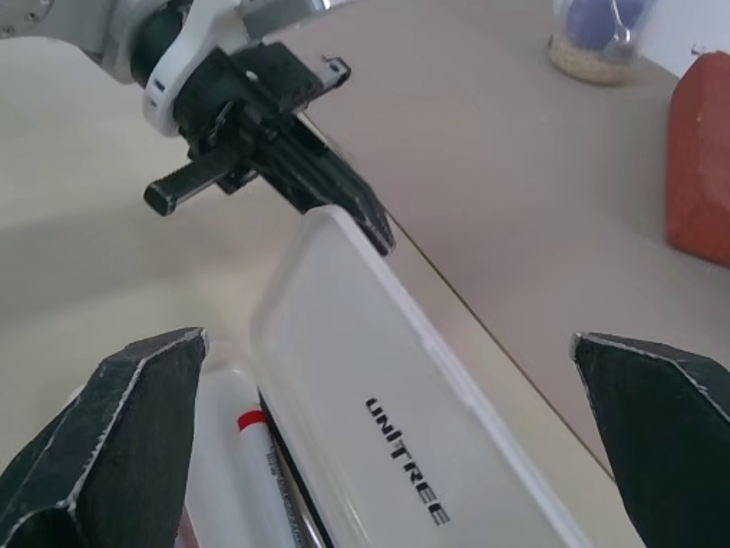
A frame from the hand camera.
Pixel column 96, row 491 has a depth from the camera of 5.9 centimetres.
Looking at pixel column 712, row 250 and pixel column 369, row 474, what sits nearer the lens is pixel column 369, row 474.
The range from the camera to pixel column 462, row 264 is 36.0 centimetres.
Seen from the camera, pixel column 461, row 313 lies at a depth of 33.3 centimetres.
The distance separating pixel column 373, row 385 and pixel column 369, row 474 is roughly 3.5 centimetres.
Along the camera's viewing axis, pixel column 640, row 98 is 55.9 centimetres out.
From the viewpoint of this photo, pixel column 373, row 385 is 22.5 centimetres away.
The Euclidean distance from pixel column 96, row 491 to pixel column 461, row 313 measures 28.6 centimetres.
